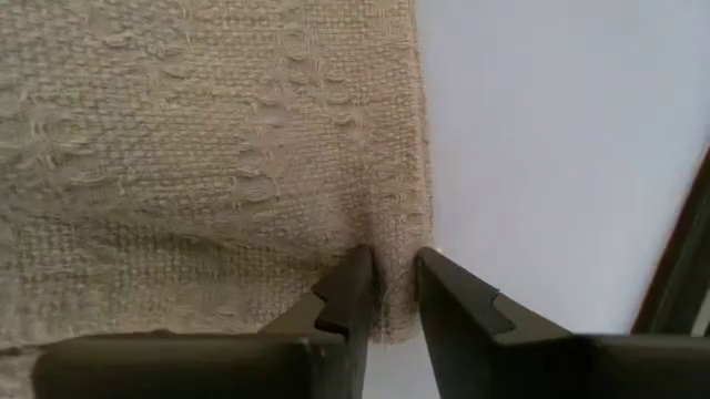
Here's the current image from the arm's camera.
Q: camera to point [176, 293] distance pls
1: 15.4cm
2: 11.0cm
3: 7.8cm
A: 2: 11.0cm
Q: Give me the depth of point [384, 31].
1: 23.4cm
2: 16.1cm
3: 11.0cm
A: 3: 11.0cm
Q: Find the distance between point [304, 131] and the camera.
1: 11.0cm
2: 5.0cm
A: 1: 11.0cm
